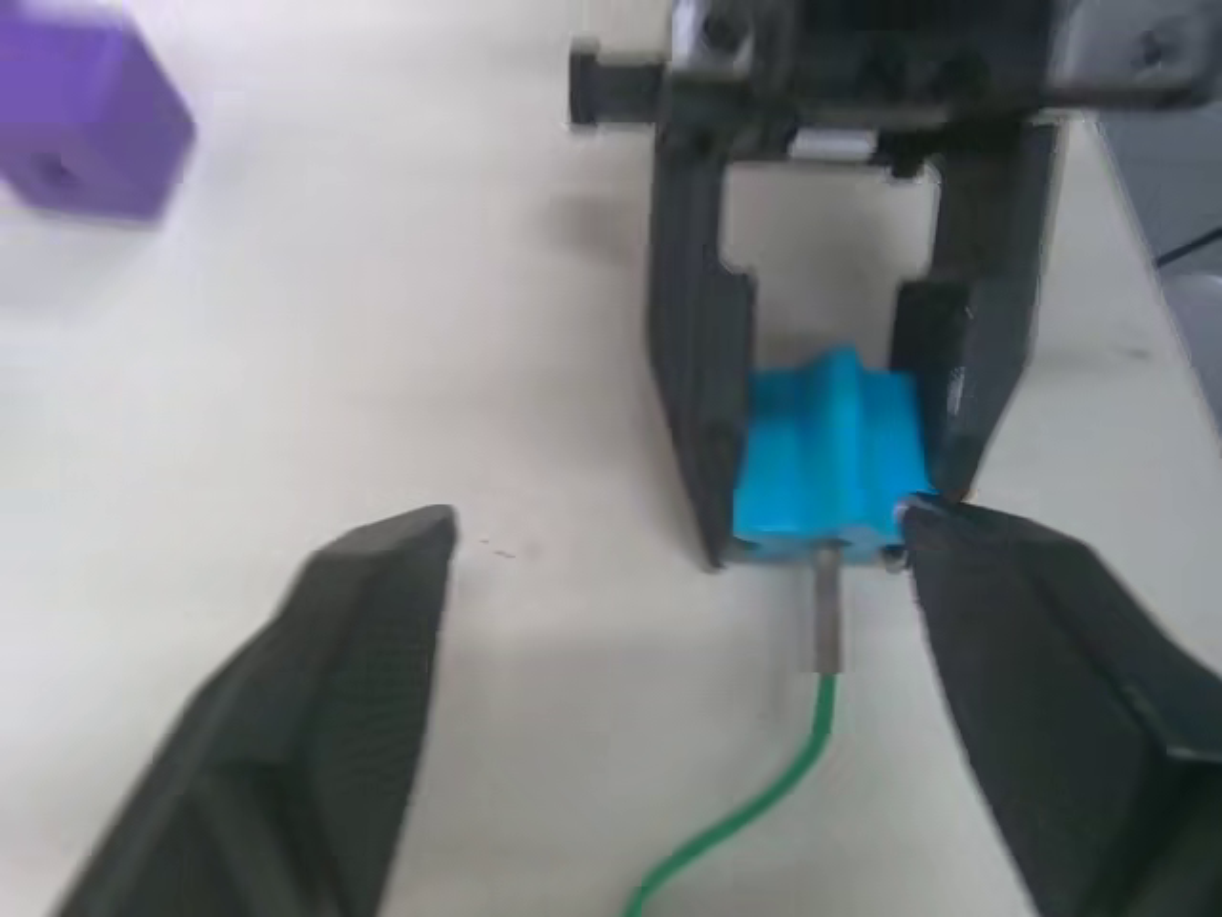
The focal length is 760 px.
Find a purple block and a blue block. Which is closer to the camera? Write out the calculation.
Purple block: pixel (96, 125), depth: about 14.6 cm
Blue block: pixel (833, 463), depth: about 11.6 cm
Depths: 11.6 < 14.6
Closer: blue block
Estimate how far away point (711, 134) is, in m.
0.113
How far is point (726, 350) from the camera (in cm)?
11.7
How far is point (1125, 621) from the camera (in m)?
0.065
